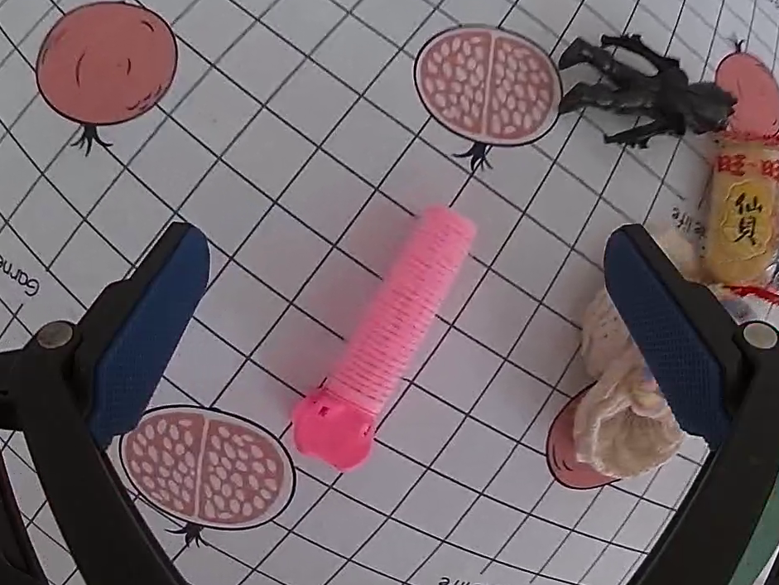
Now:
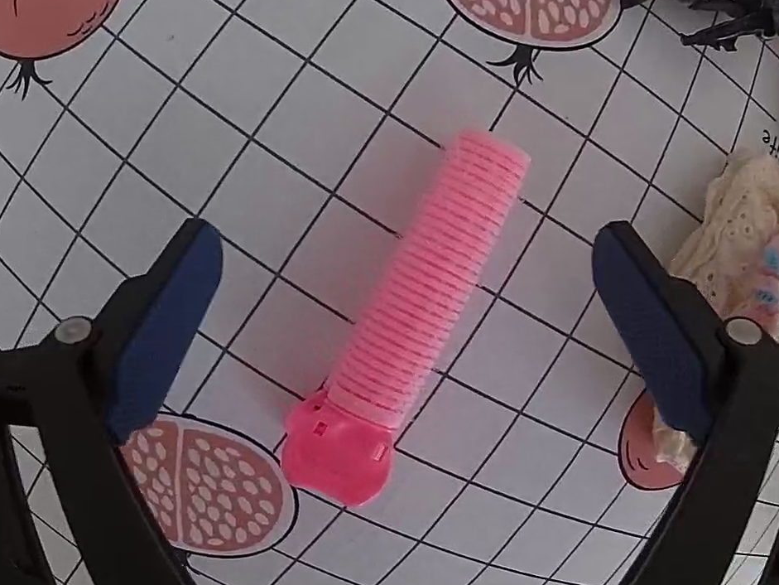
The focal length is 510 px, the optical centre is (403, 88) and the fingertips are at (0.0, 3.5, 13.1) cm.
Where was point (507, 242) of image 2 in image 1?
[459, 286]
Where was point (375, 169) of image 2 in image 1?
[366, 230]
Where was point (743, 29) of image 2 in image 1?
[657, 130]
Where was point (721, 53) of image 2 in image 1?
[637, 149]
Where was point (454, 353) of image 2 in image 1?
[418, 365]
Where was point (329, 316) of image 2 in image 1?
[329, 335]
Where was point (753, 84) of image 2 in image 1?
[667, 172]
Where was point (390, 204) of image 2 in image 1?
[376, 256]
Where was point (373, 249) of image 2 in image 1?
[363, 287]
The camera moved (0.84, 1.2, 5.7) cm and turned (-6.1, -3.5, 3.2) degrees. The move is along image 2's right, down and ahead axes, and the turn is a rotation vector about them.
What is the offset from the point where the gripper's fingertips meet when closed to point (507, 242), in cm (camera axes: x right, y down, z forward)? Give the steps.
Same point in image 1: (459, 286)
Lens distortion: too large to triangulate
Depth by eye ≈ 14.9 cm
Right of the camera ≈ 3.2 cm
Down from the camera ≈ 4.7 cm
Offset = (right, down, depth) - fingertips = (3.2, 4.7, 14.9) - (0.0, 3.5, 13.1) = (3.2, 1.2, 1.8) cm
Would the fingertips close on that exact spot? maybe
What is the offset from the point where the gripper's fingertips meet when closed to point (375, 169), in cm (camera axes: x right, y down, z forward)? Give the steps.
Same point in image 1: (366, 230)
Lens distortion: small
Corrected for the turn = (366, 230) rotated by (6.1, 3.5, -3.2) degrees = (404, 174)
Parallax in x = 404 - 375 = 29 px
Pixels from centre = 404 - 403 = 1 px
Depth = (focal length × move right - pixels from centre × move ahead) / parallax = (510 × 0.84 - 1 × 5.7) / 29 = (428.4 - 5.7) / 29 = 422.7 / 29 = 14.6 cm
Right of the camera = (x - centre x) × depth / focal length = (375 - 403) × 14.6 / 510 = -0.8 cm
Down from the camera = (y - centre y) × depth / focal length = (169 - 88) × 14.6 / 510 = 2.3 cm
Offset = (right, down, depth) - fingertips = (-0.8, 2.3, 14.6) - (0.0, 3.5, 13.1) = (-0.8, -1.2, 1.5) cm
Would the fingertips close on that exact spot? no
